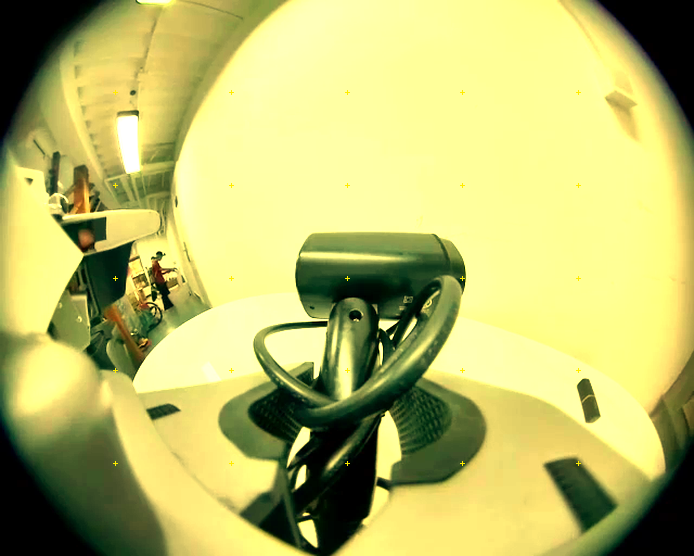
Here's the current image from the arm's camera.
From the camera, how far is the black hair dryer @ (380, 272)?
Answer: Roughly 101mm
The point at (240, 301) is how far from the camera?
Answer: Roughly 538mm
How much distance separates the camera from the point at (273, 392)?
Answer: Roughly 62mm
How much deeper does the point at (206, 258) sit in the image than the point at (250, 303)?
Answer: Roughly 777mm
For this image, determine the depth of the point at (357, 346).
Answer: Roughly 92mm
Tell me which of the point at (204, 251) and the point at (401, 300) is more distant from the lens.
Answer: The point at (204, 251)
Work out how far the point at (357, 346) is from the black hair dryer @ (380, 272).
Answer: Roughly 47mm
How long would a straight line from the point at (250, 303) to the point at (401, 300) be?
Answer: Roughly 572mm
